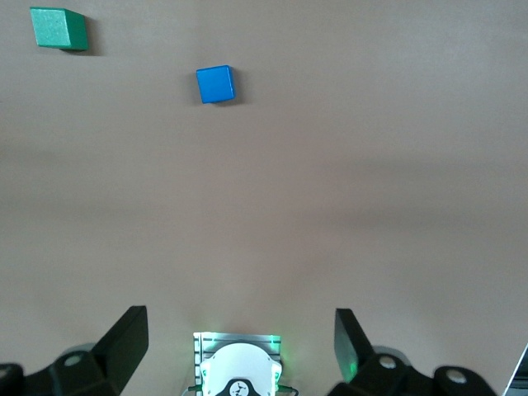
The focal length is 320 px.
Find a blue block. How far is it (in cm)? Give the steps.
Position in the image: (215, 80)
Opposite edges: (213, 66), (219, 101)
Span in the image = √((219 - 213)² + (101 - 66)²) = 36 px
Physical span ≈ 5.1 cm
Distance = focal length × physical span / span in the image = 320 × 5.1 / 36 = 45.3 cm
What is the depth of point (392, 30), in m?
0.497
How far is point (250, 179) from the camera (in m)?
0.579
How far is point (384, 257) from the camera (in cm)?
63.9
